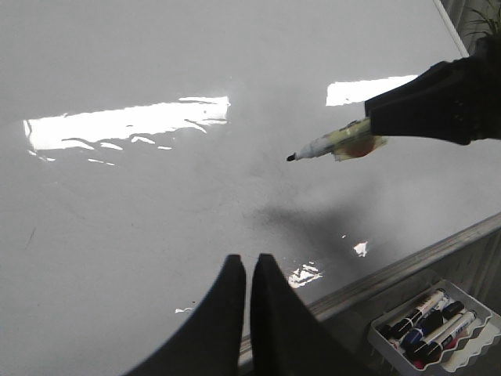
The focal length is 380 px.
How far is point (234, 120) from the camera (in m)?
0.390
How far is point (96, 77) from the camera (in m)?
0.336
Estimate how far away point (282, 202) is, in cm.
38.7
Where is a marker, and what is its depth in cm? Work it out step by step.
Location: (352, 141)
Endpoints: (329, 133), (341, 160)
Size in pixels = √((341 − 329)² + (160 − 133)²) = 30 px
Actual size ≈ 2.6 cm
Distance = focal length × actual size ÷ size in pixels = 380 × 2.6 ÷ 30 = 32.9 cm
